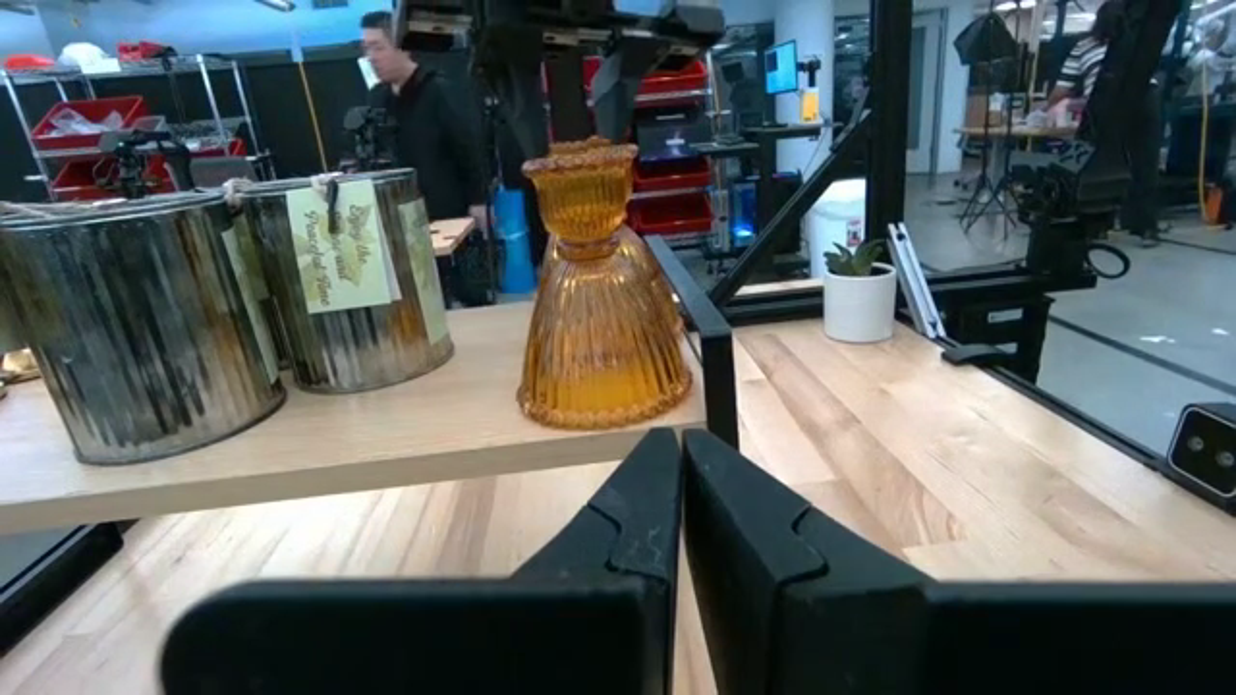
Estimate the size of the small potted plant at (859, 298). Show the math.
Real span ≈ 10.8 cm
Opposite edges: (859, 246), (859, 342)
Span in the image = 342 - 246 = 96 px
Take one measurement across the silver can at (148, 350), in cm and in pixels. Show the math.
Real span ≈ 9.0 cm
Opposite edges: (104, 206), (180, 451)
Span in the image = sqrt((180 - 104)^2 + (451 - 206)^2) = 257 px
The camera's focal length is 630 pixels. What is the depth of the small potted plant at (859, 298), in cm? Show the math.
Distance from the camera = focal length * real span / span in the image = 630 * 10.8 / 96 = 70.9 cm
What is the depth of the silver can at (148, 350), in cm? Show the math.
Distance from the camera = focal length * real span / span in the image = 630 * 9.0 / 257 = 22.1 cm
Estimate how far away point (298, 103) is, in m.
3.19
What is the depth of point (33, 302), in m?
0.21
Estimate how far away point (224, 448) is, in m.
0.23
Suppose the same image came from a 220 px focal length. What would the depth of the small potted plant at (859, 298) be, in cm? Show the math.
Distance from the camera = focal length * real span / span in the image = 220 * 10.8 / 96 = 24.8 cm
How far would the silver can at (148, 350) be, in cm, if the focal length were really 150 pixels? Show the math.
Distance from the camera = focal length * real span / span in the image = 150 * 9.0 / 257 = 5.3 cm
